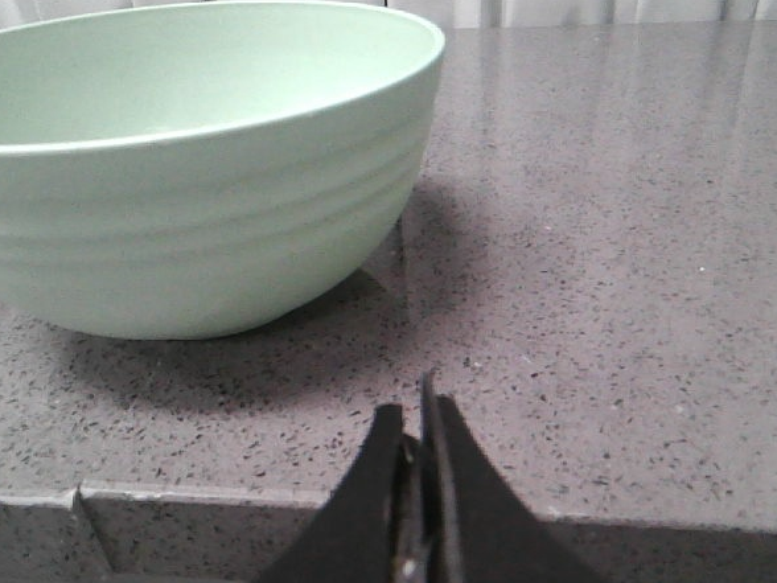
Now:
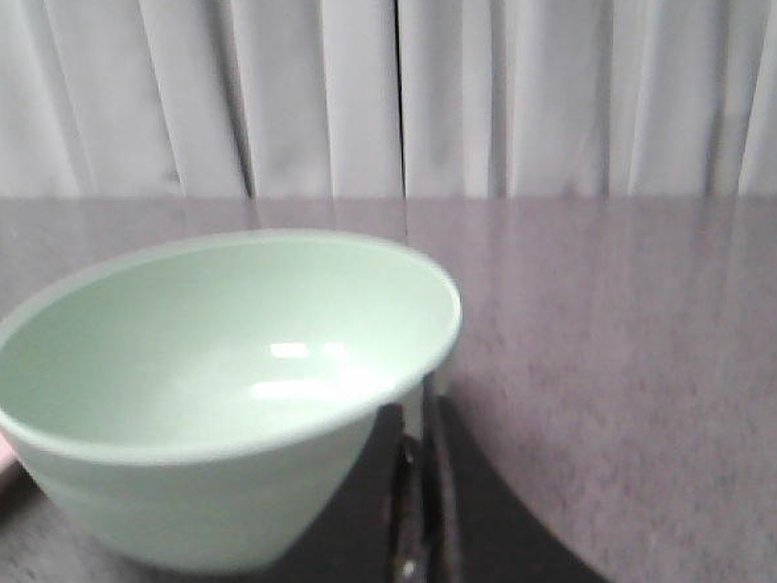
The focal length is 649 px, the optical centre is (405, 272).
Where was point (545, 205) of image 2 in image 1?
[543, 33]
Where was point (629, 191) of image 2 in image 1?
[637, 19]
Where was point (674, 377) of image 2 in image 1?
[687, 172]
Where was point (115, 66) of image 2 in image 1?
out of view
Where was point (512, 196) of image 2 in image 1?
[506, 26]
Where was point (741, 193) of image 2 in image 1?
[760, 18]
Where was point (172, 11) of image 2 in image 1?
out of view
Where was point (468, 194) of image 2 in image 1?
[458, 25]
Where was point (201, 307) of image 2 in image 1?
[137, 82]
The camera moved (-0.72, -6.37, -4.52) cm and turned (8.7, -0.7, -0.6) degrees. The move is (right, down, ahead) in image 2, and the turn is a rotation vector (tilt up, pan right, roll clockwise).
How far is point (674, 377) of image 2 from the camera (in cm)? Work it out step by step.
In image 1: (687, 172)
Lens distortion: small
With the camera's turn undone = (687, 172) rotated by (-8.7, 0.7, 0.6) degrees = (694, 274)
Shift in y = 274 - 377 = -103 px
Pixels from centre = 274 - 272 = 2 px
Depth = (focal length × move down - pixels from centre × move ahead) / shift = (649 × (-6.37) - 2 × (-4.52)) / (-103) = (-4134.13 - (-9.04)) / (-103) = -4125.09 / (-103) = 40.0 cm
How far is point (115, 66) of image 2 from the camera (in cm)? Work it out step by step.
In image 1: out of view, so can't triangulate
Estimated depth ≈ 77.8 cm
